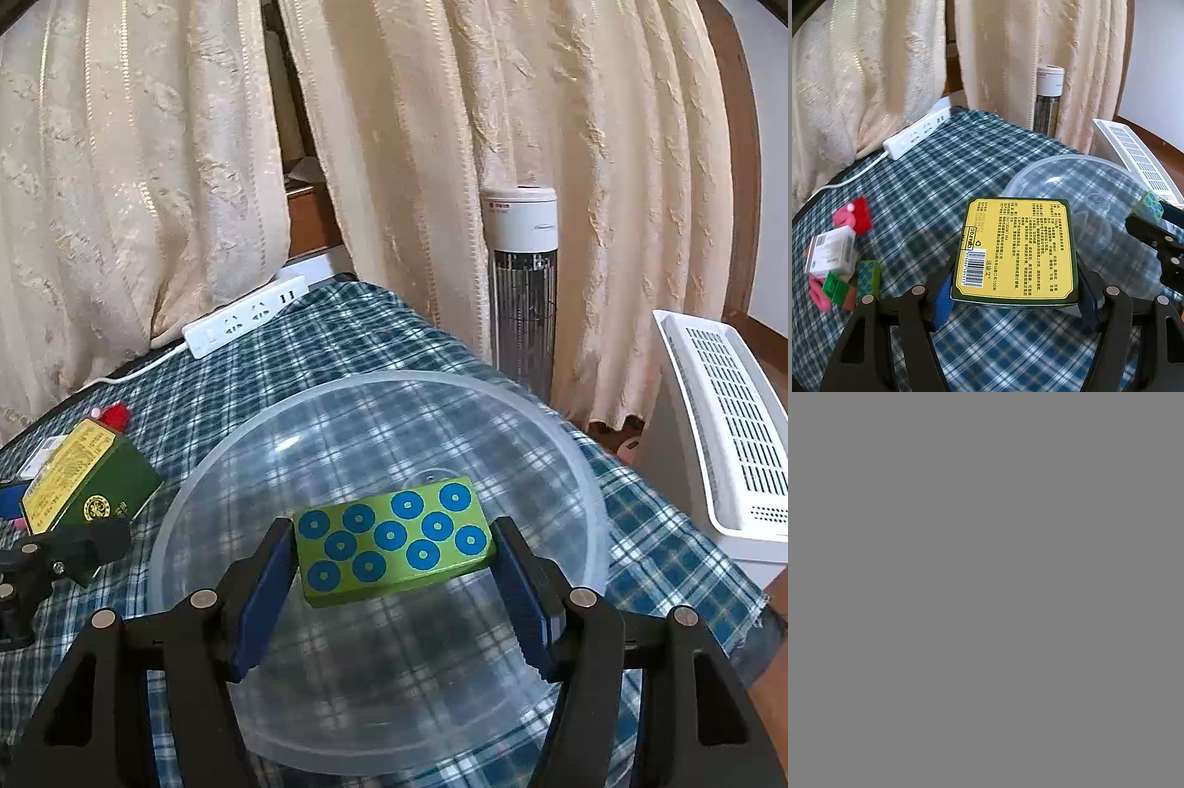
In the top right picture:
### How far is the dotted block near column 1150, row 208 to the yellow label near column 1019, row 247? Report lengths in centimetres. Format: JSON
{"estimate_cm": 14.8}

### When you look at this photo, can you tell me which of the two, the dotted block near column 1150, row 208 or the white power strip near column 916, row 133, is positioned farther away from the camera that took it? Format: JSON
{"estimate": "white power strip"}

### Tell me the width of the yellow label near column 1019, row 247 in the real world. Report lengths in centimetres. Format: JSON
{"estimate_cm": 6.3}

